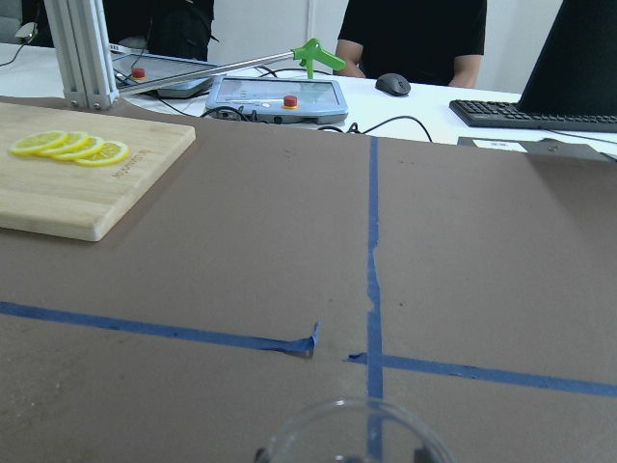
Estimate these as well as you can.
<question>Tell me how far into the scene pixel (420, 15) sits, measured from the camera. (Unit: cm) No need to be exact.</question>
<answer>around 146cm</answer>
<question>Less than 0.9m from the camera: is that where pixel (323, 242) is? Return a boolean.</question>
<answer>true</answer>
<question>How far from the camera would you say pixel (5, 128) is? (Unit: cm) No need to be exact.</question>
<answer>around 52cm</answer>
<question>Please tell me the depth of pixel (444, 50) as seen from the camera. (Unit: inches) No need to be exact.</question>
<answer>around 58in</answer>
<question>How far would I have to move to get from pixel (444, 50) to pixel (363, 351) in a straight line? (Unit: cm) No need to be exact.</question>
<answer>around 142cm</answer>
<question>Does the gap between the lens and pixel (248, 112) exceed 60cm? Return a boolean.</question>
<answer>true</answer>
